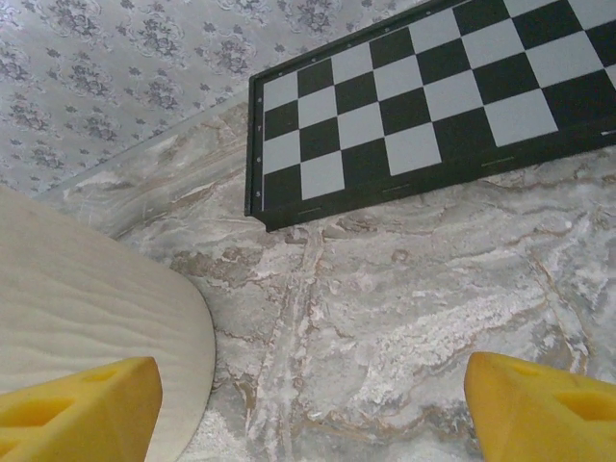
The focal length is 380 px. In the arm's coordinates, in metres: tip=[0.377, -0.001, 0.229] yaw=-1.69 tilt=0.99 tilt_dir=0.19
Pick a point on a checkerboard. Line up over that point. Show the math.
Checkerboard: at (449, 90)
Where the gripper would land: (440, 405)
Error right in the image ≈ 0.055 m
Error up in the image ≈ 0.233 m
Image right, in the arm's axes = (cos(yaw), sin(yaw)) = (cos(-1.69), sin(-1.69)) = (-0.119, -0.993)
Image up, in the arm's axes = (-sin(yaw), cos(yaw)) = (0.993, -0.119)
Move = error right * image right + error up * image up = 0.055 * (-0.119, -0.993) + 0.233 * (0.993, -0.119) = (0.225, -0.082) m
Goal = tip + move = (0.377, -0.001) + (0.225, -0.082) = (0.602, -0.083) m
Distance to move = sqrt(0.225^2 + (-0.082)^2) = 0.239 m
Lined up before moving (within 0.02 m)? 0.239 >= 0.02, so no
